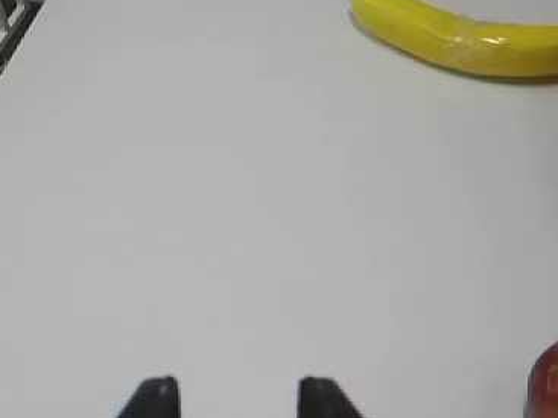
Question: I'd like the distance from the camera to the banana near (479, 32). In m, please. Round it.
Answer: 0.48

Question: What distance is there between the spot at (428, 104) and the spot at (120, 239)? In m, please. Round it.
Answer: 0.21

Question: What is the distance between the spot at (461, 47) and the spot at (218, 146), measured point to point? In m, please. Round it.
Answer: 0.17

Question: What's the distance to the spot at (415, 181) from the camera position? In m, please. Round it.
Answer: 0.44

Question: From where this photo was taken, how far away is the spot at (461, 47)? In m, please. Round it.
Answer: 0.49

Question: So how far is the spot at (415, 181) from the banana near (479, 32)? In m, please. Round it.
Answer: 0.12

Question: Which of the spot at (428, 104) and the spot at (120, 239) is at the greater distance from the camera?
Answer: spot at (428, 104)

